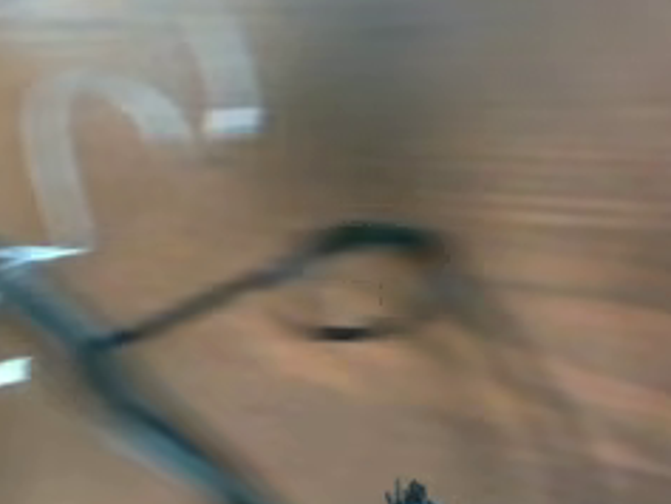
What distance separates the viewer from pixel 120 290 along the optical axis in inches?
19.11

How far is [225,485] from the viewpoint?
379mm

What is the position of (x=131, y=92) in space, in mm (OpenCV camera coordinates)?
(-131, -104, 584)

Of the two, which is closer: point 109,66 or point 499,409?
point 499,409

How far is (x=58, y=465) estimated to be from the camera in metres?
0.444

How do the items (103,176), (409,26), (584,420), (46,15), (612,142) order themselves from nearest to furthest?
(584,420)
(612,142)
(409,26)
(103,176)
(46,15)

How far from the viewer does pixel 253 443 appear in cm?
38.2

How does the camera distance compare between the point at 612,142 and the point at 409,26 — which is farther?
the point at 409,26

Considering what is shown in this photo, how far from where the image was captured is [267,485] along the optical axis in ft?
1.204

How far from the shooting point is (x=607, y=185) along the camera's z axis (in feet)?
1.152

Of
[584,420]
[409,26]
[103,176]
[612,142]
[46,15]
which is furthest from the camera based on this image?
[46,15]

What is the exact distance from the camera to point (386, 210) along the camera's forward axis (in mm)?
404

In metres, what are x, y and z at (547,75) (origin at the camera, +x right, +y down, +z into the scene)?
(0.080, -0.070, 0.393)

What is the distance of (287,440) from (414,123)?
15.0 cm

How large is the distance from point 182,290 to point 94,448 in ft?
0.294

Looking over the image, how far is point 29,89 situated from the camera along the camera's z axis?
68.1 cm

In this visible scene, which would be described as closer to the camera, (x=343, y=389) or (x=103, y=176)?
(x=343, y=389)

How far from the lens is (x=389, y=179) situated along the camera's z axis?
1.359 feet

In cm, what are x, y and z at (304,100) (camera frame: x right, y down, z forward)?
(-1.8, -7.6, 47.4)

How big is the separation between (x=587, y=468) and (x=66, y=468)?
9.91 inches

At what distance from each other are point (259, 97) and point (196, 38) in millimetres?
96

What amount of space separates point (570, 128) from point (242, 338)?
0.158 metres

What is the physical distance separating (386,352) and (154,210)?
19.1 cm
